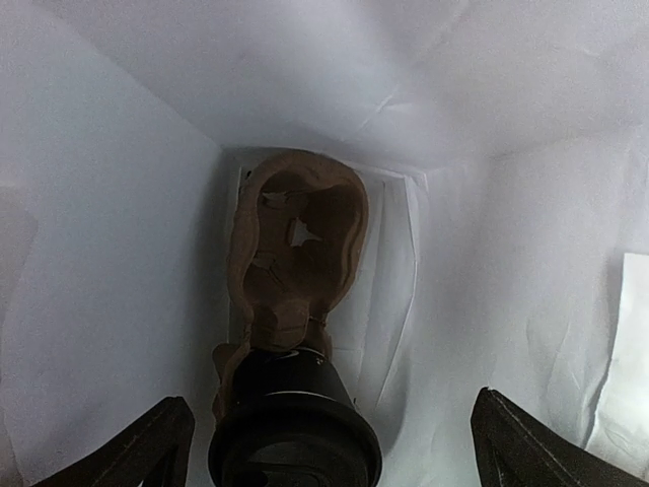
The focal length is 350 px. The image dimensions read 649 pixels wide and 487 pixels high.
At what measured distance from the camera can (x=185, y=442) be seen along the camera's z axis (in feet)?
0.31

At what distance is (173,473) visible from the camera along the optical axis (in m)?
0.08

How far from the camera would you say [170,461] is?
8.2cm

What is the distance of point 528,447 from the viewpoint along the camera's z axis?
64 millimetres

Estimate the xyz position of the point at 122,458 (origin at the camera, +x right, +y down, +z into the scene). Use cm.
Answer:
(-4.7, 5.0, 6.0)

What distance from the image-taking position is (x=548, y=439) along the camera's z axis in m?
0.06

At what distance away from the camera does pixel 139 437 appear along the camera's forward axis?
0.225 ft

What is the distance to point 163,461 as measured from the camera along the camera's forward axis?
0.08 metres

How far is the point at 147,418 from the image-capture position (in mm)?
77

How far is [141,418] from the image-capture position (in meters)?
0.08

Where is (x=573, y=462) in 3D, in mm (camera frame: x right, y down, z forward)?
(53, 47, 50)

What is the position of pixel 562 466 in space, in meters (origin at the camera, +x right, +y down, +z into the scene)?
(0.050, 0.048, 0.051)
